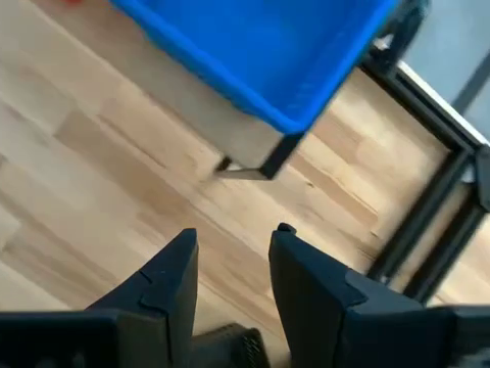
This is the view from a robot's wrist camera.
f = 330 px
Ignoring left-right and up-down, how far ahead of the fingers along the tool axis is the blue basket at (268, 51)? Use a full sentence.
Answer: To be level with the blue basket at (268, 51), the gripper must still advance 13.6 cm.
Tell me whether the blue basket at (268, 51) is left or right of the end effector. Use a full sentence.
Answer: With respect to the fingers, the blue basket at (268, 51) is located on the right.
